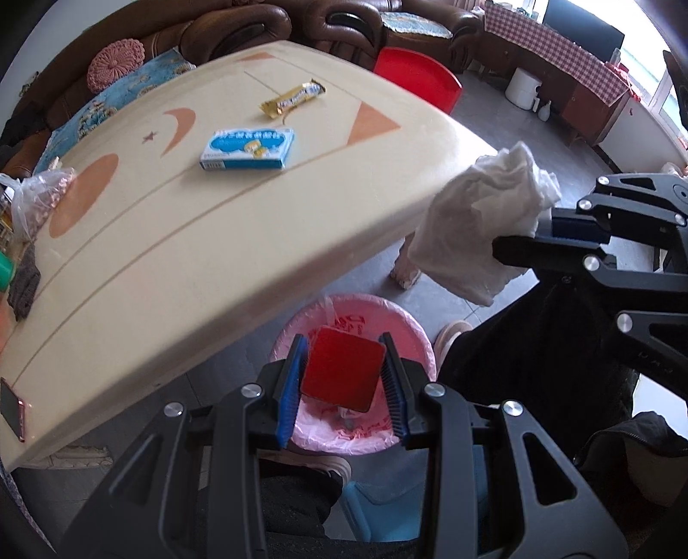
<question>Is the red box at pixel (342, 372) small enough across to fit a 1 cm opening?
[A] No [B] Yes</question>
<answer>A</answer>
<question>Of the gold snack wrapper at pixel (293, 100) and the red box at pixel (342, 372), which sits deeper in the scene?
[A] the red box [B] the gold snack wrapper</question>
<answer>B</answer>
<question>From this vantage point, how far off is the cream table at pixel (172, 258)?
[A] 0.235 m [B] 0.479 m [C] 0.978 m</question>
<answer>A</answer>
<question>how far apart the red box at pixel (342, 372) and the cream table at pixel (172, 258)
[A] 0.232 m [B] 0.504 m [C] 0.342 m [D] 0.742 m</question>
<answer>A</answer>
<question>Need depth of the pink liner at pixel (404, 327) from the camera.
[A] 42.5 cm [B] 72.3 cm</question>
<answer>A</answer>
